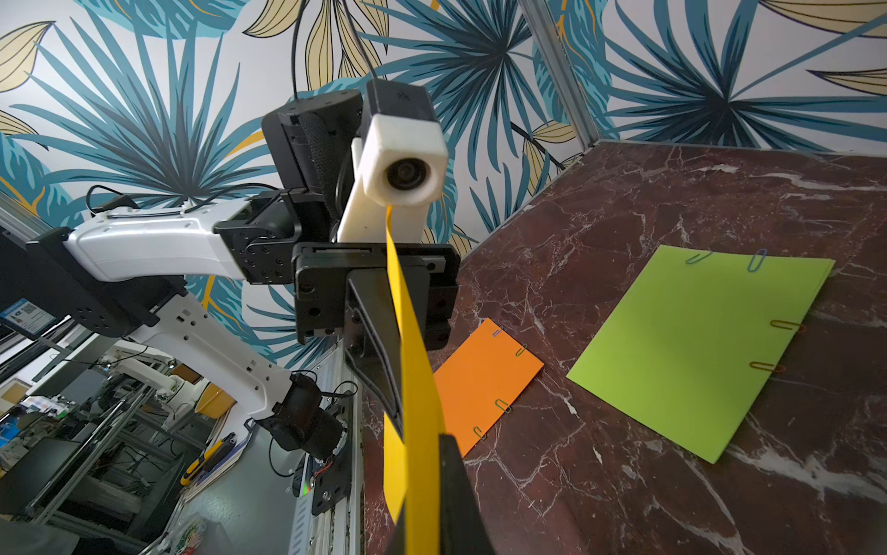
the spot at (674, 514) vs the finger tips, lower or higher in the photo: Lower
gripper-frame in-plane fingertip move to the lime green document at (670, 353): Right 240 millimetres, then down 124 millimetres
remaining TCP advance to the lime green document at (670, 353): 192 millimetres
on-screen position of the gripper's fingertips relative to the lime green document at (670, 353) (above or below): Below
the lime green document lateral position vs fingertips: Right 240 millimetres
